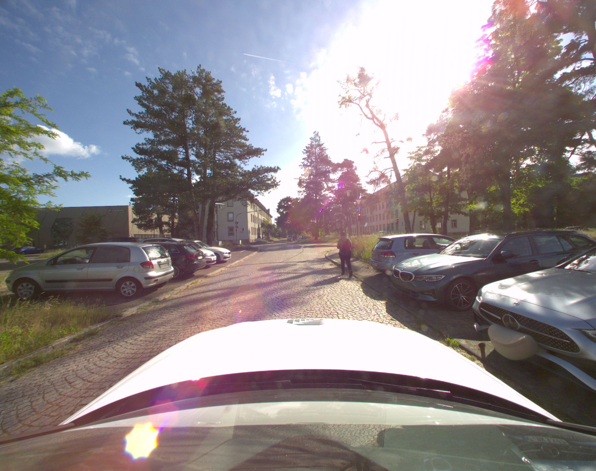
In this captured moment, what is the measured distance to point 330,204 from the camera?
126ft

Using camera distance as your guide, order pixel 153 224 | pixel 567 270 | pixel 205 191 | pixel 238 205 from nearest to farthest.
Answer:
pixel 567 270, pixel 205 191, pixel 153 224, pixel 238 205

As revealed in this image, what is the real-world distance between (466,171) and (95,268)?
45.8 feet

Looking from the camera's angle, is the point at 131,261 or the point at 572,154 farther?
the point at 572,154

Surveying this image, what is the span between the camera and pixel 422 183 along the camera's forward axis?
32942mm

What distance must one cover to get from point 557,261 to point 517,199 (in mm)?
23946

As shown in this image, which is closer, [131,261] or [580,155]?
[131,261]

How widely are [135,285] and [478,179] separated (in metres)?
11.7

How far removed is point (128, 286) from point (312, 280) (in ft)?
17.3

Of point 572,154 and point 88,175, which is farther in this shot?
point 88,175

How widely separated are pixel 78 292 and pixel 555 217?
115 meters

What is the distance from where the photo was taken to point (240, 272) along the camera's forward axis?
10256 mm

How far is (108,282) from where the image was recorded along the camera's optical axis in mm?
6034

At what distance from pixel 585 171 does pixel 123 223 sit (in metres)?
69.5

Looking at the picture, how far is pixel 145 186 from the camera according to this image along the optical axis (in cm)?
1996

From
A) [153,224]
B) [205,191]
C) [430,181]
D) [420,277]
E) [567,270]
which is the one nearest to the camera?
[567,270]

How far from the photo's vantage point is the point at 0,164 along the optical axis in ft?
26.6

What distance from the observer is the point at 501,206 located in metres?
21.6

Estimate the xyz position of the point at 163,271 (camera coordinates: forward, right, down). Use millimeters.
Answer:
(6751, -4199, 1127)

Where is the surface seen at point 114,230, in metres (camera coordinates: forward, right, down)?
(53.44, -44.99, -0.85)

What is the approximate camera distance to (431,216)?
106 ft

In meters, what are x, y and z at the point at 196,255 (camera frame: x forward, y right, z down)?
(9.14, -4.31, 0.87)

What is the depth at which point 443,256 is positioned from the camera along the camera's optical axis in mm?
5246
